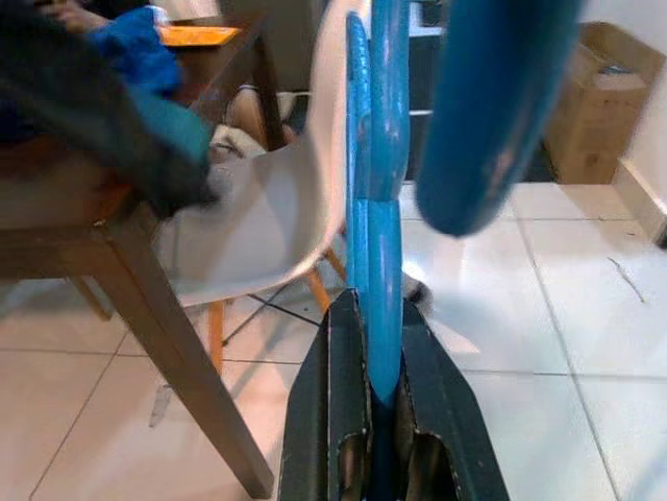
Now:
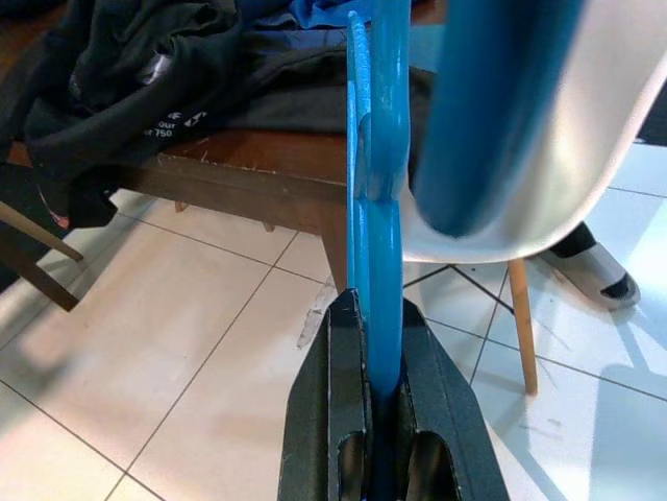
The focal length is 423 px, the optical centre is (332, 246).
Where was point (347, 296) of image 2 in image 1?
on the gripper
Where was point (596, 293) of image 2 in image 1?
hidden
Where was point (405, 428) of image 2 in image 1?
on the gripper
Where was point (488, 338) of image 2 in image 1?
hidden
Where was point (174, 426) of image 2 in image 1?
out of view
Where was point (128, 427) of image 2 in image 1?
out of view
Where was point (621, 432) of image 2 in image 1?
hidden
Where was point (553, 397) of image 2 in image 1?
hidden
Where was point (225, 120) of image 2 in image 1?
out of view
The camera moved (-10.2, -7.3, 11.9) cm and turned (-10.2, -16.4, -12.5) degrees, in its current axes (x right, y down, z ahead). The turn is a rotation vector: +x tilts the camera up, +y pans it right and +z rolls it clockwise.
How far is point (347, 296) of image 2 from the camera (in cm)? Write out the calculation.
In image 1: it moves with the camera, so can't triangulate
Depth by eye: about 9.2 cm
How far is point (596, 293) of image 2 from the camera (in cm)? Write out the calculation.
In image 1: hidden, so can't triangulate
Depth by eye: about 85.5 cm
